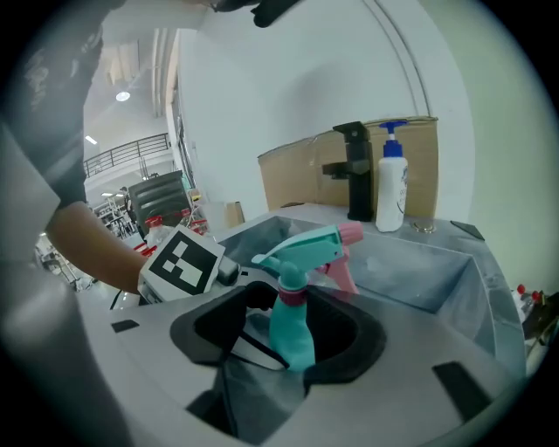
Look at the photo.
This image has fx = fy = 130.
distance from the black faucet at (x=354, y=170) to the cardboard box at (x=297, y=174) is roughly 319 mm
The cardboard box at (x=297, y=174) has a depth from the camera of 434 mm.
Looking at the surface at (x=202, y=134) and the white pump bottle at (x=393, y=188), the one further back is the surface at (x=202, y=134).
